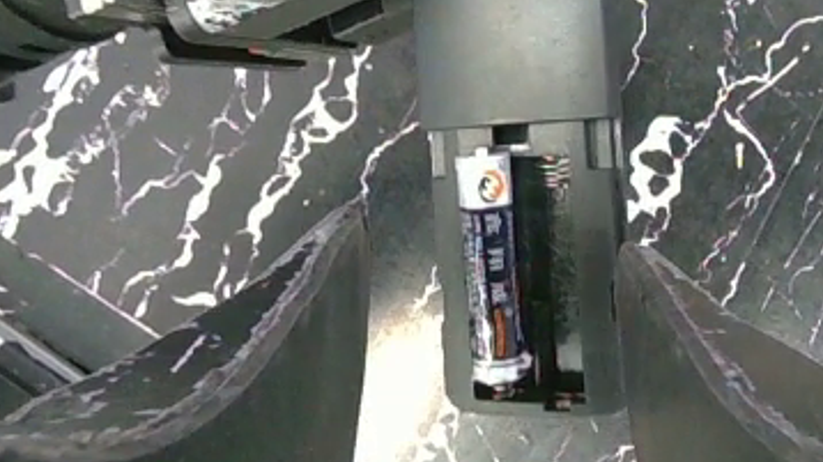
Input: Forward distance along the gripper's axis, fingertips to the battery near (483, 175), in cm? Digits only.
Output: 2.0
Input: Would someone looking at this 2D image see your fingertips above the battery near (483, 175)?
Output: no
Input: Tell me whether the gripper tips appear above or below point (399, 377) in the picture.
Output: above
